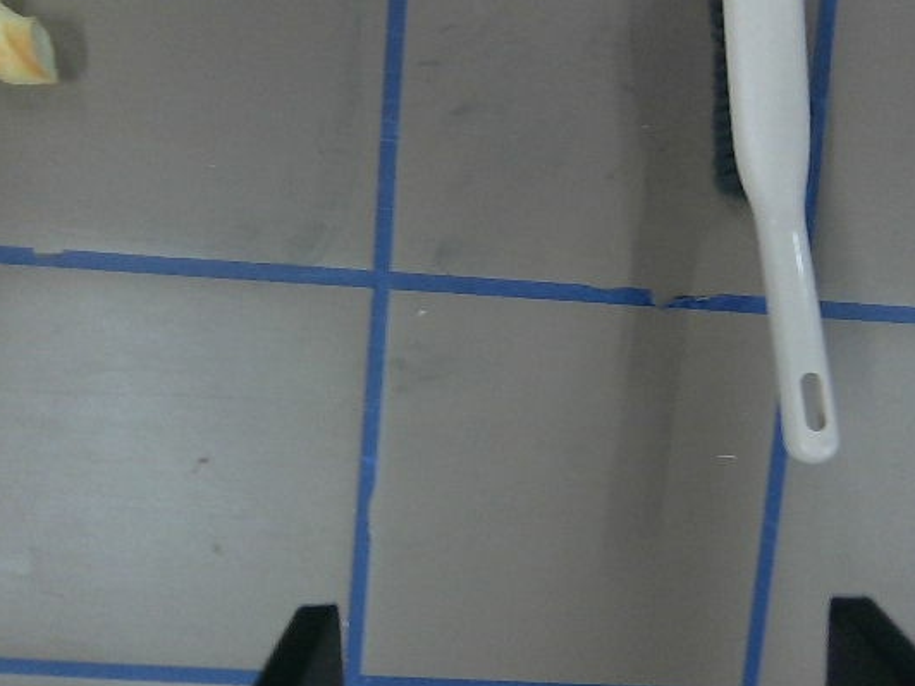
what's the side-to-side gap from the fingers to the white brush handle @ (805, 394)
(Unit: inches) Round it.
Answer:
5 in right.
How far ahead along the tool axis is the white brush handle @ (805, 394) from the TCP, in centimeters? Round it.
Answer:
23 cm.
